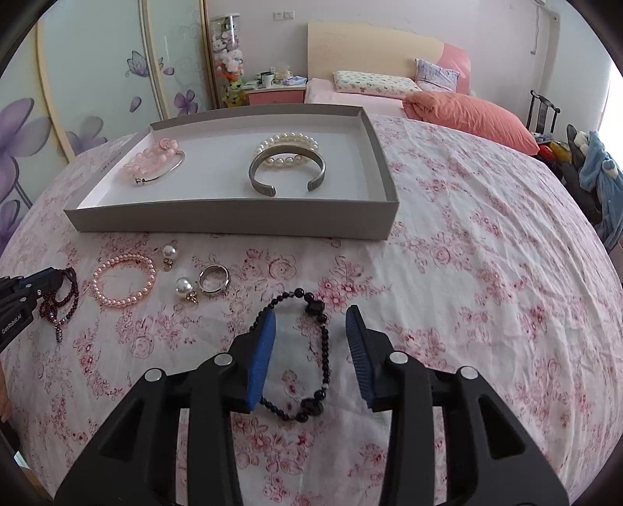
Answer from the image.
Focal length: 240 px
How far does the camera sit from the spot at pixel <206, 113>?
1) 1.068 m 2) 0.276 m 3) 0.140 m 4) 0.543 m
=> 2
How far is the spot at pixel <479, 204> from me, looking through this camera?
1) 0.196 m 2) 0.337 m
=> 1
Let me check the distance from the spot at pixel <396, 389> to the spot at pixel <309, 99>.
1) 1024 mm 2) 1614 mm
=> 2
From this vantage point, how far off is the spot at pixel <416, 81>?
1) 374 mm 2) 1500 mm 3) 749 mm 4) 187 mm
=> 2
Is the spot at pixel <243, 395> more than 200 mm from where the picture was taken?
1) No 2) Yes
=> 1
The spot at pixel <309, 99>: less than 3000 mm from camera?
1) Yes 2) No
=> 1
